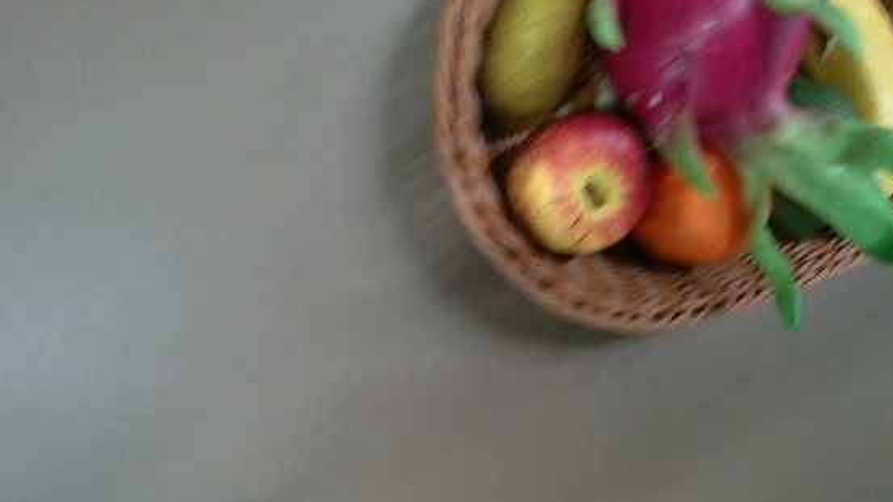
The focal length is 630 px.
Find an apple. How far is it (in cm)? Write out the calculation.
Location: (577, 186)
Edges: (517, 216), (647, 151)
Span in the image = √((647 − 517)² + (216 − 151)²) = 145 px
True span ≈ 7.2 cm
Distance = focal length × true span ÷ span in the image = 630 × 7.2 ÷ 145 = 31.3 cm
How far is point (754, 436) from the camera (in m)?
0.44
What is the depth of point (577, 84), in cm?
34.2
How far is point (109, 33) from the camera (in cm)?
32.3
